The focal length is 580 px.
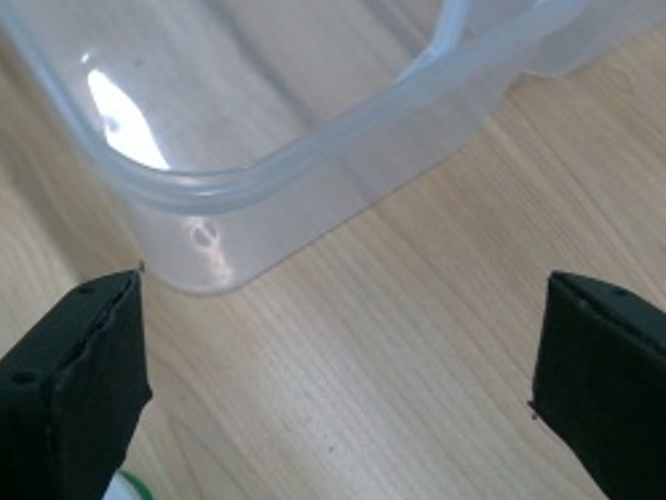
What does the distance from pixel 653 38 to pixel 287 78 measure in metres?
0.207

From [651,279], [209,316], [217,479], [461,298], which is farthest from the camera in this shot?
[651,279]

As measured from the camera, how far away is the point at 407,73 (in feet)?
0.570

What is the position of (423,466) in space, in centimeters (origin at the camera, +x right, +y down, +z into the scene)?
(3.5, 8.3, 22.3)

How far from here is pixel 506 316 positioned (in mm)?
253

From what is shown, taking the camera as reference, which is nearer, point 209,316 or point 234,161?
point 209,316

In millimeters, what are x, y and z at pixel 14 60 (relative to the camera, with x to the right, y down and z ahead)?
(-146, -87, 257)

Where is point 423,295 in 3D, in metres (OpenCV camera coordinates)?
(0.038, 0.020, 0.250)

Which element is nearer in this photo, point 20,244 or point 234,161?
point 20,244

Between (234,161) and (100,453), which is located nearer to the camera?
(100,453)

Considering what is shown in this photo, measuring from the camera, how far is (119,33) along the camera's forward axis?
0.892ft

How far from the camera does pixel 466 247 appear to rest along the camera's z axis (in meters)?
0.262

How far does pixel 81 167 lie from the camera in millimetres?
243

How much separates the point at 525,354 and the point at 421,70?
0.134 meters

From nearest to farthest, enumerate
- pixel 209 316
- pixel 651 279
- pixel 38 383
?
1. pixel 38 383
2. pixel 209 316
3. pixel 651 279

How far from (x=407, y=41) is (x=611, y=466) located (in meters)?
0.258

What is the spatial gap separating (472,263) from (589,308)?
17.4 centimetres

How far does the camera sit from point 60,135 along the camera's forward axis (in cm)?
24.7

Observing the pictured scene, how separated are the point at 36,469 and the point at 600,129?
30.3 centimetres

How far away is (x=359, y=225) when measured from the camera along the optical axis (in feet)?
0.844

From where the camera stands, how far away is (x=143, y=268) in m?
0.232

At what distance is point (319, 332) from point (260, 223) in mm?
50

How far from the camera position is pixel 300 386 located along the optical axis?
226 millimetres
